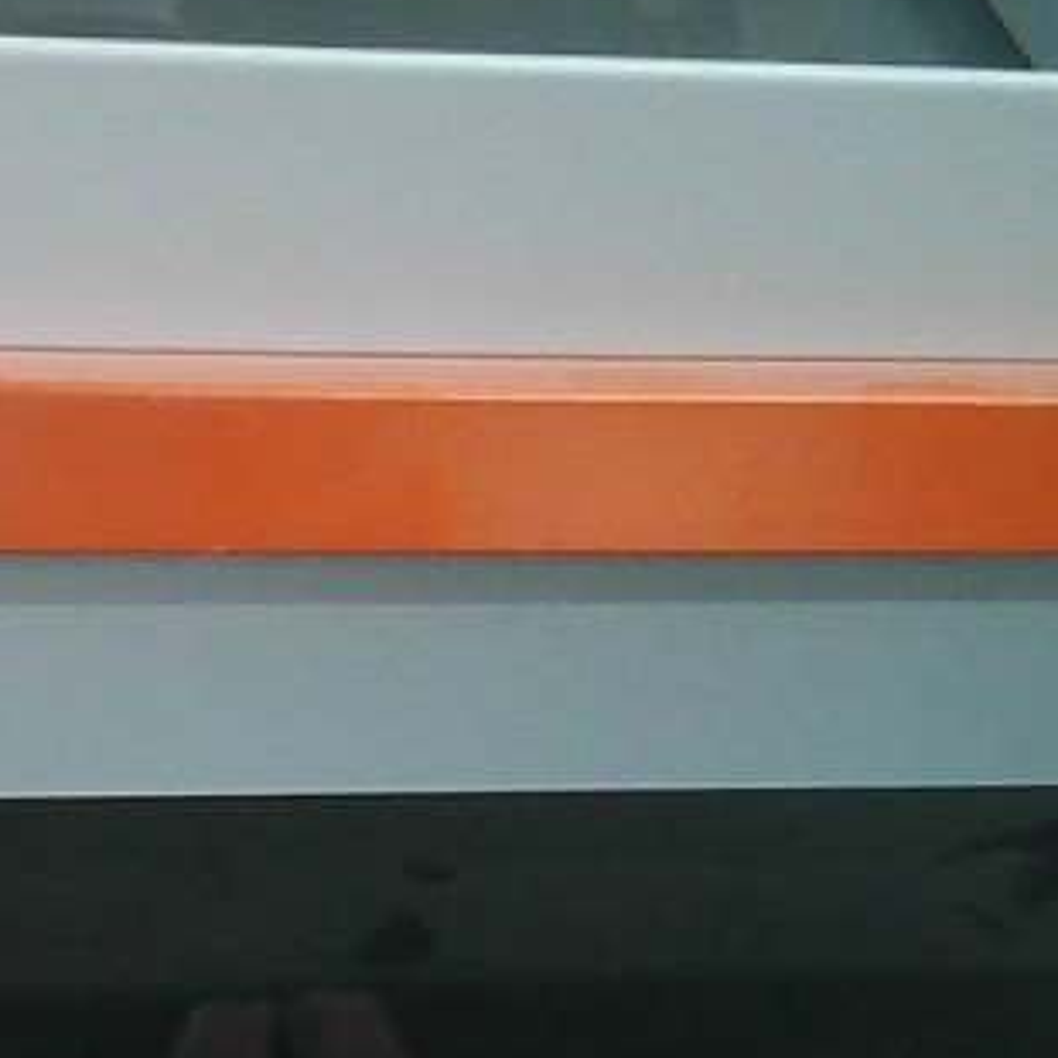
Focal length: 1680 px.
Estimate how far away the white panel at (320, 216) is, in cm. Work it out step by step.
True size: about 3.6 cm
Edges: (318, 349), (323, 52)
Size in the image = sqrt((323 - 318)^2 + (349 - 52)^2) = 297 px
Depth = focal length * true size / size in the image = 1680 * 3.6 / 297 = 20.4 cm
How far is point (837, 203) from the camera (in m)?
0.219
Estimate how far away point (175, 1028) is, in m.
0.337
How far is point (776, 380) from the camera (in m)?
0.215
